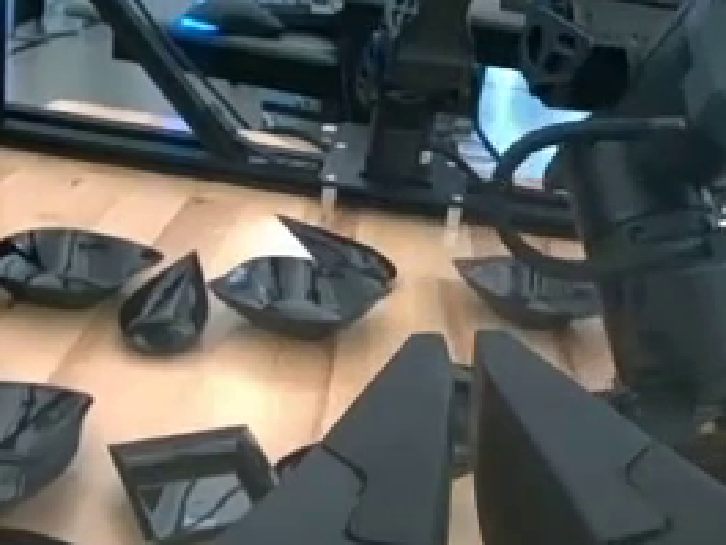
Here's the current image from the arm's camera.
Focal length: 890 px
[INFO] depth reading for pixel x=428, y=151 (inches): 30.2
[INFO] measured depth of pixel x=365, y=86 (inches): 30.3
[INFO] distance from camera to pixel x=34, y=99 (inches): 34.5
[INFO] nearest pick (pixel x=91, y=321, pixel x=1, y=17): pixel x=91, y=321
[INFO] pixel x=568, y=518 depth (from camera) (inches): 2.9
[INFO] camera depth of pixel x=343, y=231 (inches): 27.5
